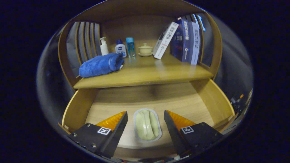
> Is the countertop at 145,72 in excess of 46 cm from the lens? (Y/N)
N
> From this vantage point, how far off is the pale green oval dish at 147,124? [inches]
~6.5 in
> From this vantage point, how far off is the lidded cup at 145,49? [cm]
~35.0 cm
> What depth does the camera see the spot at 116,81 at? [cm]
~18.4 cm
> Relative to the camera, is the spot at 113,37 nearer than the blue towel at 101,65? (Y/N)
N
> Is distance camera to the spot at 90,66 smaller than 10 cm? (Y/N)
N
